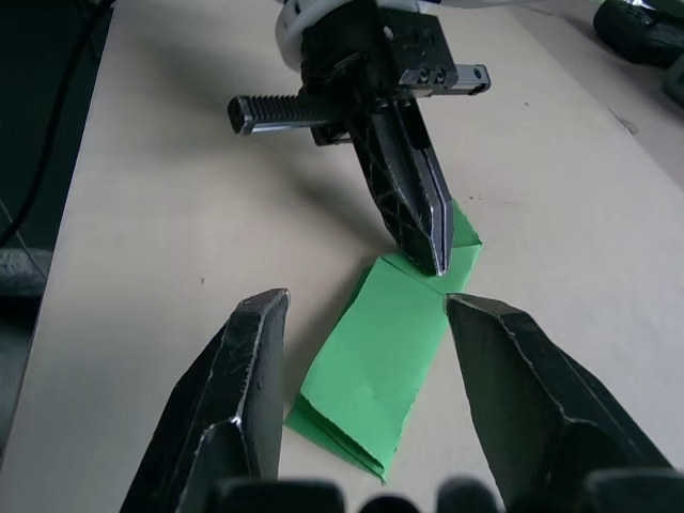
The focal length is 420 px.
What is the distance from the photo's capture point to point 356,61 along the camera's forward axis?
0.517ft

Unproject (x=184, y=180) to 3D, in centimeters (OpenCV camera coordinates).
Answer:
(-6.5, -3.0, 17.1)

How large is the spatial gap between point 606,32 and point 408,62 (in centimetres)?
38.8

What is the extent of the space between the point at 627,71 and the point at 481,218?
324 mm

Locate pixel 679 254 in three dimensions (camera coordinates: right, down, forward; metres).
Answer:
(0.201, 0.001, 0.246)

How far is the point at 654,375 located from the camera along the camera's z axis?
18.5cm

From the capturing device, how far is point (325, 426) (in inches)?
5.18

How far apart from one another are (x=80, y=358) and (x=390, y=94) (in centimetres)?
13.7

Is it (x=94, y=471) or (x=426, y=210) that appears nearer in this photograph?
(x=94, y=471)

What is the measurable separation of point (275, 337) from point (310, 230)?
0.324 ft

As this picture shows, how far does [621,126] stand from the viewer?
31.8 centimetres

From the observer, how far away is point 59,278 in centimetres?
13.3

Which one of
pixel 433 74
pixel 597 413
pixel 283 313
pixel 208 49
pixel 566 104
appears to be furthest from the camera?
pixel 566 104

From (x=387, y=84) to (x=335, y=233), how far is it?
0.207 feet

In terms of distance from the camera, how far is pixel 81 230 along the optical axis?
14.5 centimetres

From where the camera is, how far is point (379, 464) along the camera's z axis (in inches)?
5.02

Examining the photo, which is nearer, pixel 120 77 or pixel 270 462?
pixel 270 462

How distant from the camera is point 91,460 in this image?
0.354ft

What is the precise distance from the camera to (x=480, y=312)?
0.276 feet

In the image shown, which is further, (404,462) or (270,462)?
(404,462)

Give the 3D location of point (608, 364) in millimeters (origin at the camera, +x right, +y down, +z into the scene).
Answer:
(117, 49, 181)

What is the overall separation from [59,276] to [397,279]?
0.119 m

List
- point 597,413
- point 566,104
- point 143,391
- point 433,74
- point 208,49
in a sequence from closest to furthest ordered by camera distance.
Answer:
point 597,413
point 143,391
point 433,74
point 208,49
point 566,104
